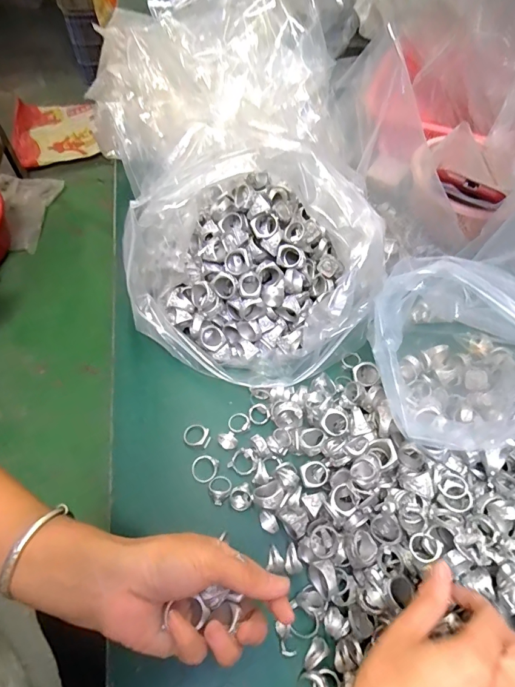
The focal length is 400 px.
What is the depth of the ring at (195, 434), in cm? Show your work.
Opposite edges: (183, 436), (210, 436)
Real size: about 2.6 cm
Apparent size = 210 - 183 = 27 px
Depth = focal length * real size / apparent size = 400 * 2.6 / 27 = 38.5 cm
